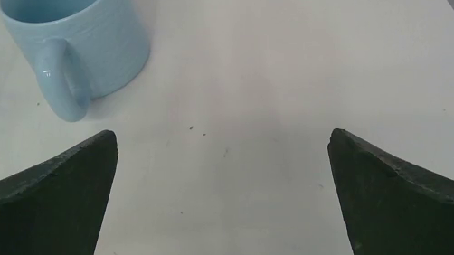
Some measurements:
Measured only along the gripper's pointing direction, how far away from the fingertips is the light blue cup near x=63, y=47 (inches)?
3.9 inches forward.
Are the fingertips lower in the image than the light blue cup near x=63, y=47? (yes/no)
Yes.
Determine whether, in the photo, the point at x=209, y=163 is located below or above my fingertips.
Below.
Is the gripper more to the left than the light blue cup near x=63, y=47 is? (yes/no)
No.
